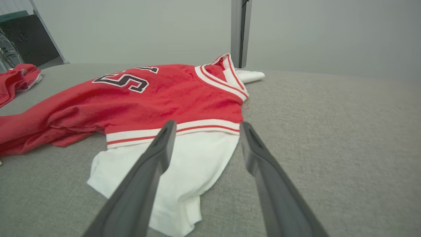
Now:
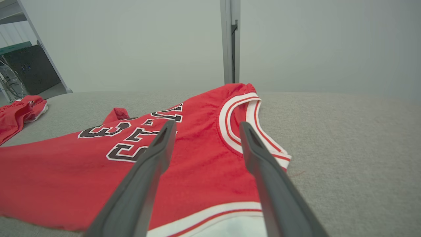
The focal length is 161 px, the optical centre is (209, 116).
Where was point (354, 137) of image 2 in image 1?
[375, 122]
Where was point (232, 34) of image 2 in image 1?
[242, 6]
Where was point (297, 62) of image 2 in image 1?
[311, 42]
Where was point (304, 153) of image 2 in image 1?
[320, 136]
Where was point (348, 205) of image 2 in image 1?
[370, 195]
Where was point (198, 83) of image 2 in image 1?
[202, 60]
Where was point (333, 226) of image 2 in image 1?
[353, 217]
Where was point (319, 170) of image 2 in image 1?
[338, 155]
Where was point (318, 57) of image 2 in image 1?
[334, 38]
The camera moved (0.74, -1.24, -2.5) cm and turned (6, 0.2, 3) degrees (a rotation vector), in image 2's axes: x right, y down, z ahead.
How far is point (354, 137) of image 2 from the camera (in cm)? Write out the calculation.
In image 1: (375, 122)
Lens distortion: too large to triangulate
Estimated depth ≈ 22.4 cm
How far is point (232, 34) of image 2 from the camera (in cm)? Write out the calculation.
In image 1: (242, 6)
Lens distortion: small
Corrected for the turn = (242, 6) rotated by (-6, -0.2, -3) degrees = (234, 28)
Shift in y = 28 - 34 = -6 px, too small to triangulate
Estimated depth ≈ 59.0 cm
